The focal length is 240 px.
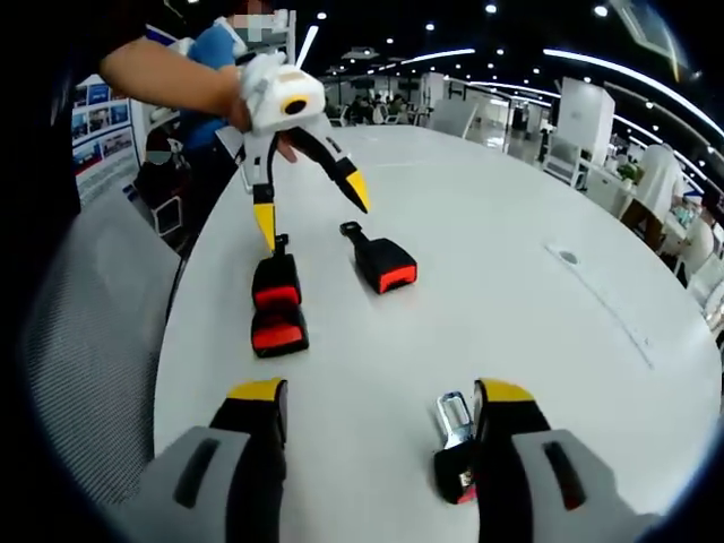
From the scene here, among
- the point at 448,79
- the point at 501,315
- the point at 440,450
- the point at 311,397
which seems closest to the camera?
the point at 440,450

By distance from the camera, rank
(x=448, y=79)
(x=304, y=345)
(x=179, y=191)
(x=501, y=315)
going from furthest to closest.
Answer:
(x=448, y=79) → (x=179, y=191) → (x=501, y=315) → (x=304, y=345)

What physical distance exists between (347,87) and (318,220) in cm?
646.3

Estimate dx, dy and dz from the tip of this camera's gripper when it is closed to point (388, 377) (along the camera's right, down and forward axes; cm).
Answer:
(1.1, 2.2, 6.0)

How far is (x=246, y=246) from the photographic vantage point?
334 mm

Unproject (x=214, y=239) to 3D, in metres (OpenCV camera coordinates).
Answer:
(-0.280, -0.066, 0.358)

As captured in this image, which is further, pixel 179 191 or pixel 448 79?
pixel 448 79

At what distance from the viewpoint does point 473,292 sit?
0.839ft

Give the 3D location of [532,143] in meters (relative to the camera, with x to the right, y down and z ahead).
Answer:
(3.815, -3.152, 4.044)

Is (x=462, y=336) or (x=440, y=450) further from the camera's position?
(x=462, y=336)

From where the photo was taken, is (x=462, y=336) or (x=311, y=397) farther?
(x=462, y=336)

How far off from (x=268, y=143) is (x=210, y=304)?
20.0cm

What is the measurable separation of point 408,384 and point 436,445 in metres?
0.057

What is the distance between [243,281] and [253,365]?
0.127 m

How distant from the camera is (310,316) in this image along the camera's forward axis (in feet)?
0.771

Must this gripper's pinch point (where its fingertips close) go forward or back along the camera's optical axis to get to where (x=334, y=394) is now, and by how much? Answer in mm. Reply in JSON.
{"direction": "forward", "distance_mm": 49}

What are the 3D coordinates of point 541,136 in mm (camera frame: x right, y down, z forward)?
(3977, -3269, 3793)

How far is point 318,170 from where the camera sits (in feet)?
1.987

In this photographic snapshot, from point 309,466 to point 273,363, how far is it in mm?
98

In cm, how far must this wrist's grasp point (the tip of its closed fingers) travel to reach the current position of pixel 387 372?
6.7

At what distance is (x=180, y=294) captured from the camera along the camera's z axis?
0.839 ft

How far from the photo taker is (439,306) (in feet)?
0.796

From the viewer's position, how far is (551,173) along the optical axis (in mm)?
2018

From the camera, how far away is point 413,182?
517 millimetres

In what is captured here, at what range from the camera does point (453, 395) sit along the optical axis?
16.6 cm

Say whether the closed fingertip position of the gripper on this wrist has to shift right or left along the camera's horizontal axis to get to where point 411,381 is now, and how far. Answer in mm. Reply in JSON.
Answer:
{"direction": "right", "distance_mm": 29}

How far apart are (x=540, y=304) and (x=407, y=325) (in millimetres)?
171
